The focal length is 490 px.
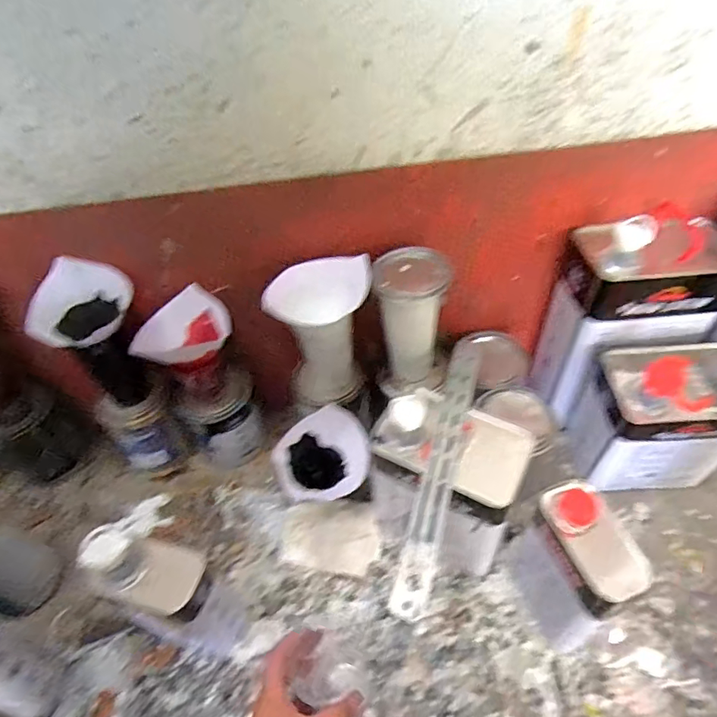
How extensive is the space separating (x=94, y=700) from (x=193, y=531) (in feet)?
0.682

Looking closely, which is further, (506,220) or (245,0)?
(506,220)

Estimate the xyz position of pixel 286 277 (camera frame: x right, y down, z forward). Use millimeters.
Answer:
(-86, -97, 587)

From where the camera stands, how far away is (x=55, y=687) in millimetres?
544

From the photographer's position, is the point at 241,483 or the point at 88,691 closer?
the point at 88,691

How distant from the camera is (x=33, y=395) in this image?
2.254ft

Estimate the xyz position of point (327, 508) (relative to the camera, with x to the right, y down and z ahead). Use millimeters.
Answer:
(-41, 196, 646)

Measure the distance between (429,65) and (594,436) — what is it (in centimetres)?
49.1

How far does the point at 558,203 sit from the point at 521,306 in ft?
0.521

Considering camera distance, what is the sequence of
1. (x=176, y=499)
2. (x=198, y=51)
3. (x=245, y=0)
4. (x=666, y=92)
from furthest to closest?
(x=176, y=499), (x=666, y=92), (x=198, y=51), (x=245, y=0)

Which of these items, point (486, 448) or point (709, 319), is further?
point (709, 319)

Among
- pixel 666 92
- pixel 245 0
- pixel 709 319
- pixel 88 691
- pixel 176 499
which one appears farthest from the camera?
pixel 176 499

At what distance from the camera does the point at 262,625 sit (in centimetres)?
59.2

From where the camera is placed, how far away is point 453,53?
465 mm

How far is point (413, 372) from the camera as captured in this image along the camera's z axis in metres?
0.660

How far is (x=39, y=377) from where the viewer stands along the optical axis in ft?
2.233

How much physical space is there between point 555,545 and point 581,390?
24.6 cm

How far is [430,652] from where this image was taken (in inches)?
22.16

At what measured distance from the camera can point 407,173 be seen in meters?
0.562

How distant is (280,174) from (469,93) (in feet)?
0.703

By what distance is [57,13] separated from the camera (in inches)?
16.52

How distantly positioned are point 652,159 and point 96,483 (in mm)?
858

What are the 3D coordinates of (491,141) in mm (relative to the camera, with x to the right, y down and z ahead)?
(143, -234, 530)
